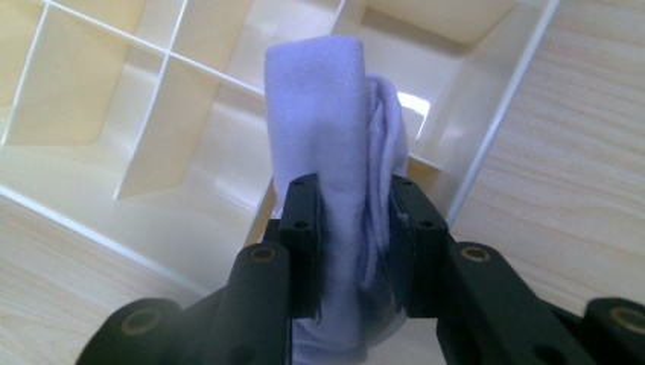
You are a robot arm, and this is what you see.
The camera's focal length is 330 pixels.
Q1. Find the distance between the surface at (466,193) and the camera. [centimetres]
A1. 9.1

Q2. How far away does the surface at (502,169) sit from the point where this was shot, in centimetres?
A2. 16.2

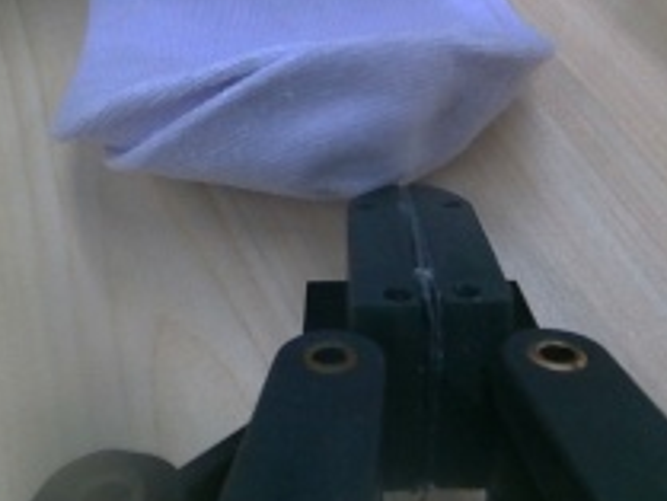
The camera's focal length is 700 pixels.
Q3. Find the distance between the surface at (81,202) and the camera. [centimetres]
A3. 13.0

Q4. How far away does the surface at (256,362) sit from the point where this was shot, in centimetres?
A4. 11.2

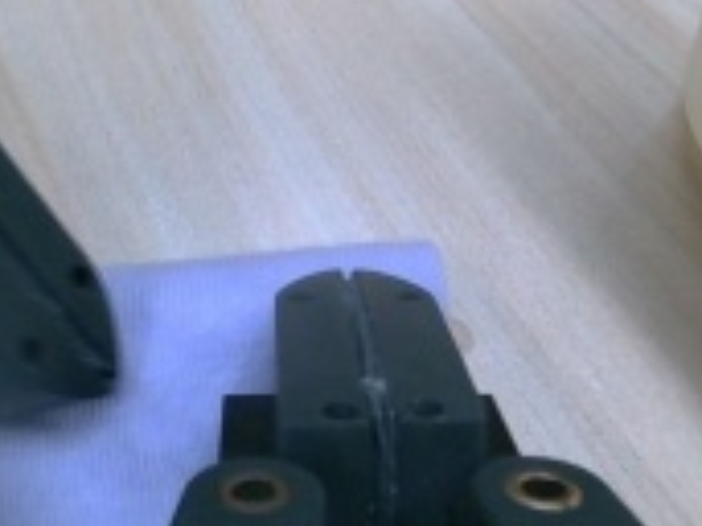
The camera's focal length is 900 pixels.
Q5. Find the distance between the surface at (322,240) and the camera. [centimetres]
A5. 14.4

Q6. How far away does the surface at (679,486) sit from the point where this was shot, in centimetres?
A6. 12.1

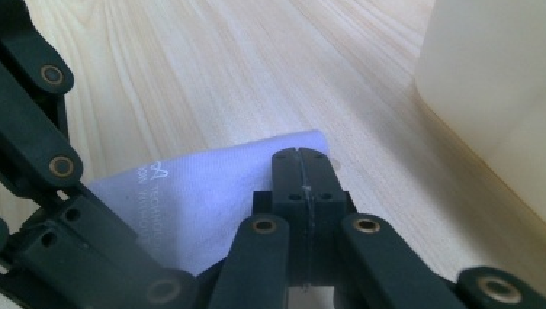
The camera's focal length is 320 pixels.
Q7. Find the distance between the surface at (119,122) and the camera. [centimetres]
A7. 15.6

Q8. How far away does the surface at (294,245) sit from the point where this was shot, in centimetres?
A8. 6.8

